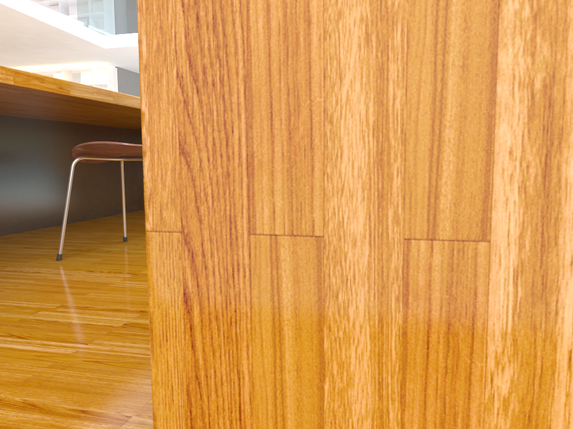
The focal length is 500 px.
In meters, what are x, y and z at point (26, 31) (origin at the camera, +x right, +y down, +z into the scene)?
(-4.13, -2.91, 7.86)

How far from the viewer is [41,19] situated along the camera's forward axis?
7.41m

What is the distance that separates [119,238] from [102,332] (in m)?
1.27

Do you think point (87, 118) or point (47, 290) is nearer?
point (47, 290)

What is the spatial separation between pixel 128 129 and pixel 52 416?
2.87 m

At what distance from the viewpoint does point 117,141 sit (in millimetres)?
3175

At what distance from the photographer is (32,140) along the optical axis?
247 centimetres

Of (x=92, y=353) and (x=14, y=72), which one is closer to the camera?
(x=92, y=353)

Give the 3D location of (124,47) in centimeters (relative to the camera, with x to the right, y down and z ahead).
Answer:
(-283, -292, 865)

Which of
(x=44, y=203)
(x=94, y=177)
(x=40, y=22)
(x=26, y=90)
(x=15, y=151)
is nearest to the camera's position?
(x=26, y=90)

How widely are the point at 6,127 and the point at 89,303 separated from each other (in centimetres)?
153

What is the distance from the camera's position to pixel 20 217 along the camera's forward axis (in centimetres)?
240

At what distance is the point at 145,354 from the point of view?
2.84 feet

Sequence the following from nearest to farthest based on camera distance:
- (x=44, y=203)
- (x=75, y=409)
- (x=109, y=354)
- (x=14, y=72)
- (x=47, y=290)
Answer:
(x=75, y=409) < (x=109, y=354) < (x=47, y=290) < (x=14, y=72) < (x=44, y=203)

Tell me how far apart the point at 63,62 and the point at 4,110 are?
890 cm

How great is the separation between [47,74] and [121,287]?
11078 mm

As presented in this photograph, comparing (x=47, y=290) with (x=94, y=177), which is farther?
(x=94, y=177)

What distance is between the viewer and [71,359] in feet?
2.78

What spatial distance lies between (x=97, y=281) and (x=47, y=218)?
1.38 meters

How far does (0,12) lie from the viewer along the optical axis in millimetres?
7059

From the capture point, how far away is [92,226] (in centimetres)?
261

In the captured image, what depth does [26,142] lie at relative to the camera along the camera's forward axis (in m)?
2.43

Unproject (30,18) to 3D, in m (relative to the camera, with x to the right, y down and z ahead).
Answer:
(-3.77, -2.89, 7.31)
